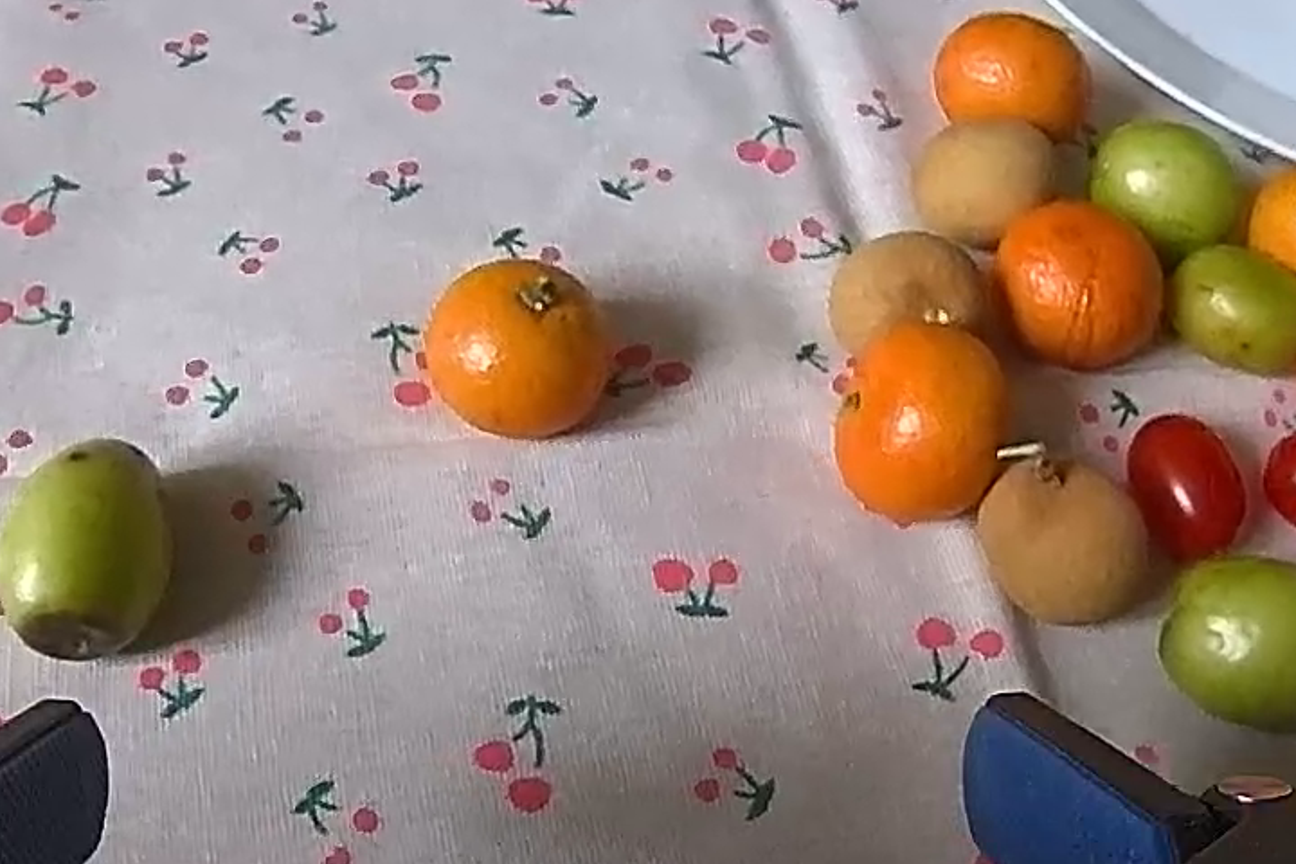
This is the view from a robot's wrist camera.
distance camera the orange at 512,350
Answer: ~0.217 m
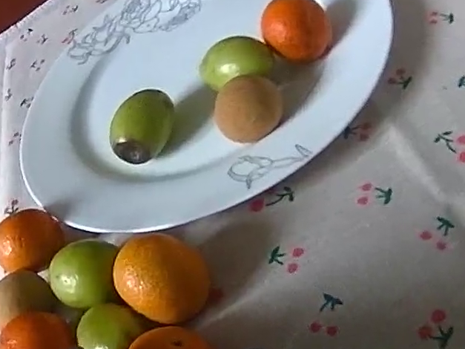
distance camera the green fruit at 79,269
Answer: ~0.209 m
